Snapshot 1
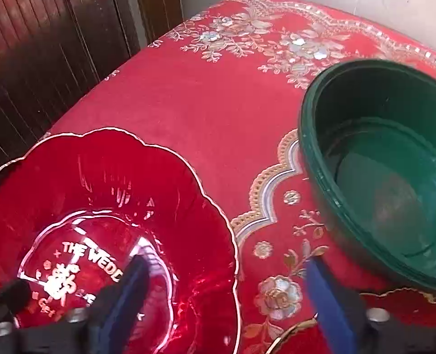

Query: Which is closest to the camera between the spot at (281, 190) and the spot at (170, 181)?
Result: Closer: the spot at (170, 181)
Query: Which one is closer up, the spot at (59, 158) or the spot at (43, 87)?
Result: That would be the spot at (59, 158).
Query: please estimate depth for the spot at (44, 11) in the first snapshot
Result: About 34 cm from the camera.
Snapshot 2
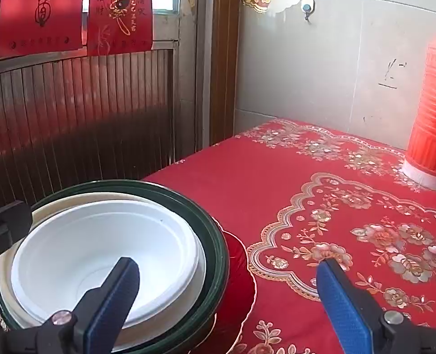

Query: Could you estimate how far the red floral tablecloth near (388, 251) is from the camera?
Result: The depth is 28 cm.
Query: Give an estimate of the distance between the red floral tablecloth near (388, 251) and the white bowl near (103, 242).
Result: Somewhere around 31 cm.
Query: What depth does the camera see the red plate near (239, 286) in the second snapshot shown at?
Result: Around 19 cm.
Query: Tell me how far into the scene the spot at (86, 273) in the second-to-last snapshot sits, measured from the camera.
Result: I'd say 17 cm.
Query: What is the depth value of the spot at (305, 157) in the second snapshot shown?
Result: Depth: 53 cm.
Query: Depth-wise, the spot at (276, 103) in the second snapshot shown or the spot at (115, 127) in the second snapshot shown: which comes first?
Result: The spot at (115, 127) in the second snapshot shown is closer to the camera.
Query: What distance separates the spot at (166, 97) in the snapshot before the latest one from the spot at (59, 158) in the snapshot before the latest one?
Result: I get 12 cm.
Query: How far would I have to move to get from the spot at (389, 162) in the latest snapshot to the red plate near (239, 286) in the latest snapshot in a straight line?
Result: It's about 51 cm.
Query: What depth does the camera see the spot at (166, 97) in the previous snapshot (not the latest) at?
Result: Its depth is about 26 cm.
